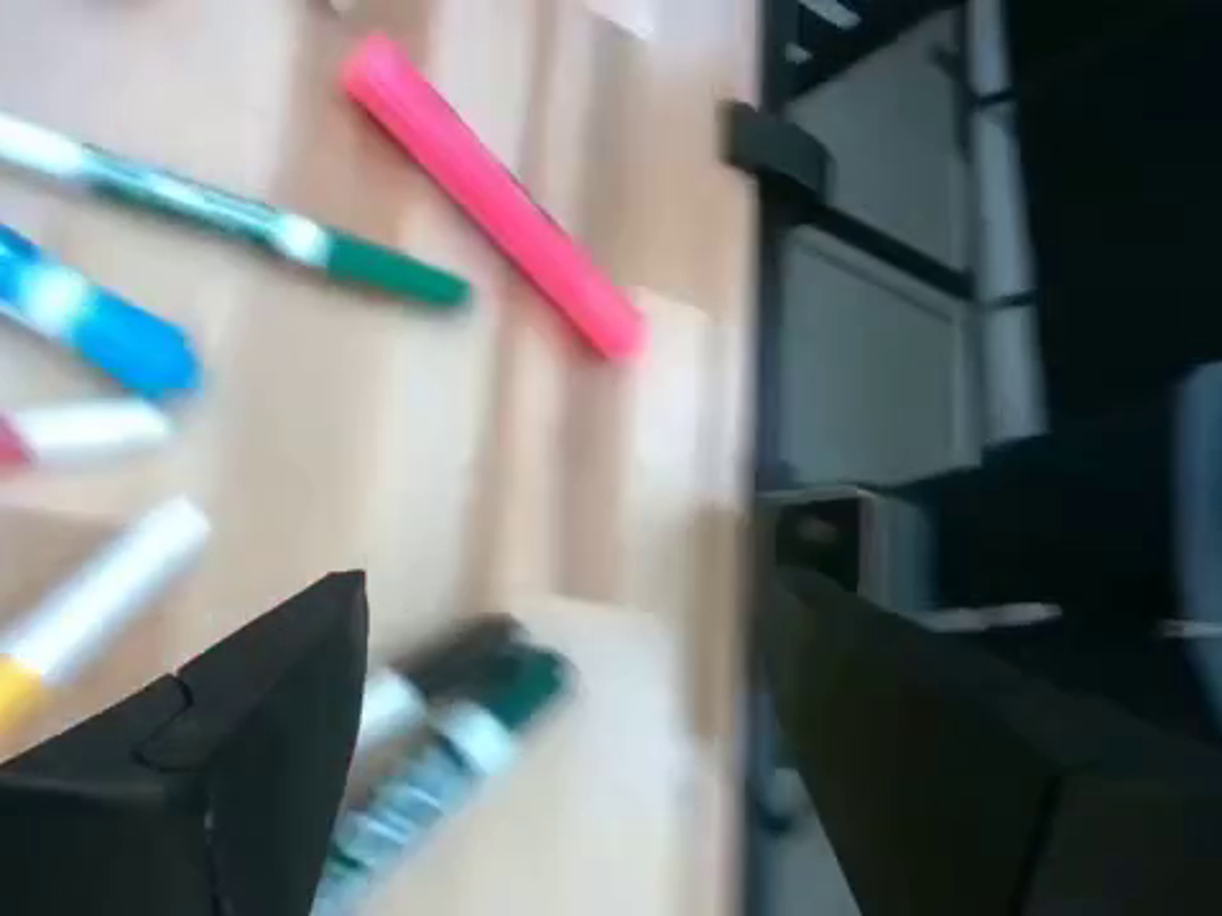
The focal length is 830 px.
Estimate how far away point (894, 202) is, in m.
1.775
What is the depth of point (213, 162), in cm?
22.2
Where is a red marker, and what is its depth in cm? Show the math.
Location: (383, 80)
Edges: (355, 52), (639, 345)
Apparent span = √((639 − 355)² + (345 − 52)²) = 408 px
True span ≈ 12.2 cm
Depth = focal length × true span ÷ apparent span = 830 × 12.2 ÷ 408 = 24.8 cm
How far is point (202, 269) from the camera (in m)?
0.216
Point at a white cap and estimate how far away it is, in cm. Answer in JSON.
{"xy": [100, 429], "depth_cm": 19.2}
